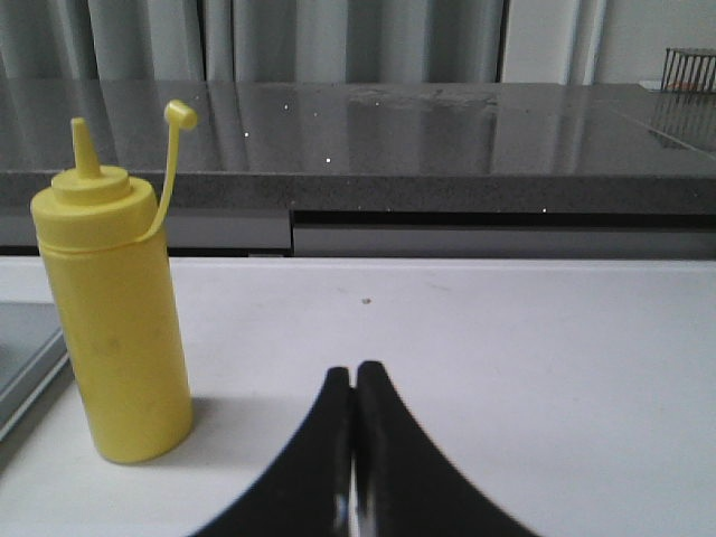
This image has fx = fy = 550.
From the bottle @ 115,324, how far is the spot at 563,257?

46.2 centimetres

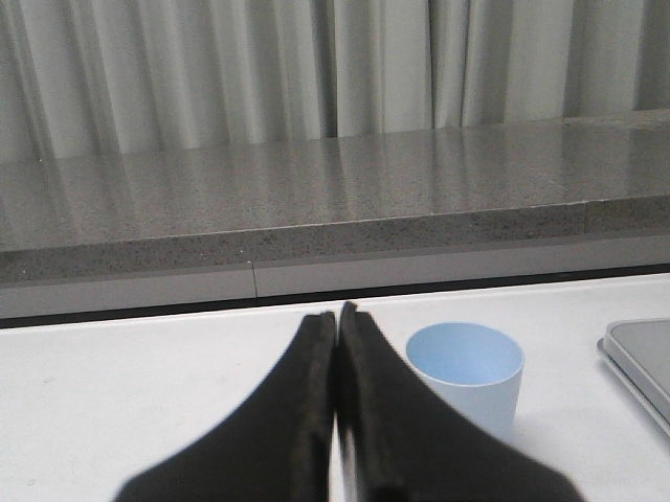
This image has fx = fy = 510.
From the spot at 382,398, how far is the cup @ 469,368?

31.4 centimetres

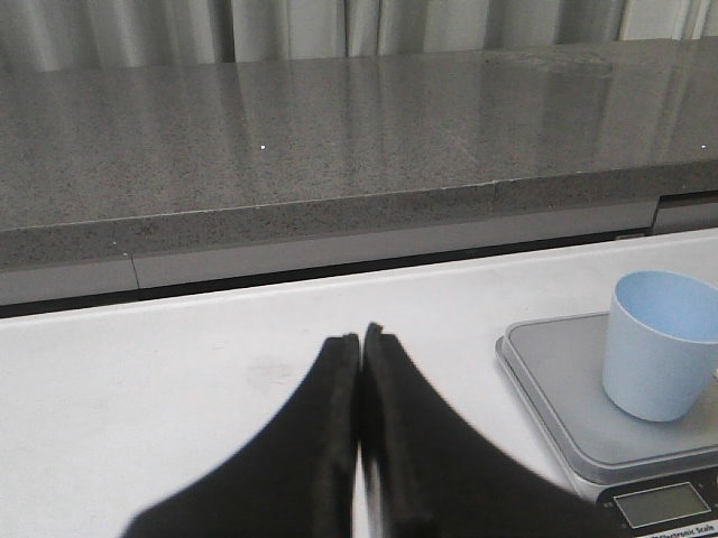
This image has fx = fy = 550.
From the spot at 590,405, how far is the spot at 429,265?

25.4 centimetres

